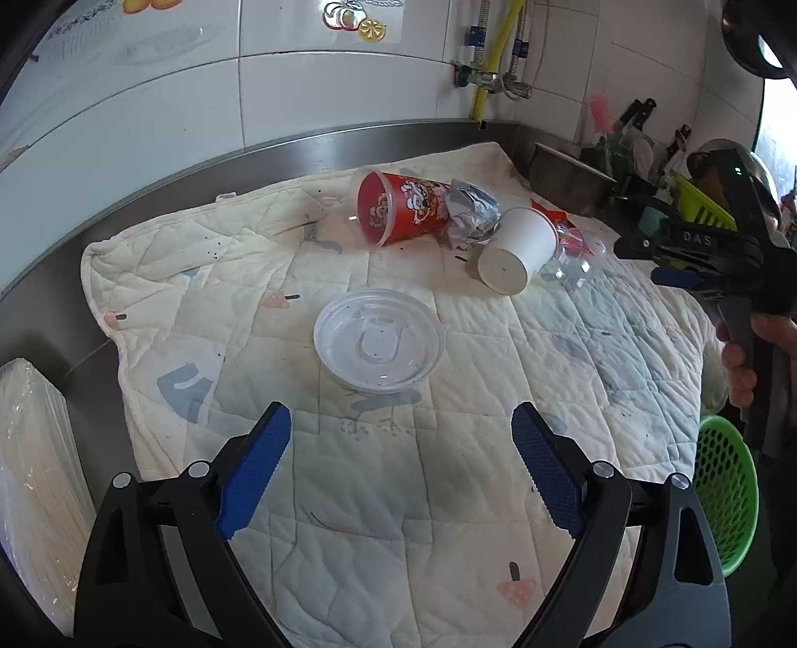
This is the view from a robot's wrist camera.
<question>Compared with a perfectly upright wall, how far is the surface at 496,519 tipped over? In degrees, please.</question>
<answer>90 degrees</answer>
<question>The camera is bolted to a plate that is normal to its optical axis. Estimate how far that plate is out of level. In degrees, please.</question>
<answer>44 degrees</answer>
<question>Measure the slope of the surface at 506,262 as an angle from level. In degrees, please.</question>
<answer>85 degrees</answer>
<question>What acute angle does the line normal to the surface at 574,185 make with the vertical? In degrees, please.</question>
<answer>86 degrees</answer>
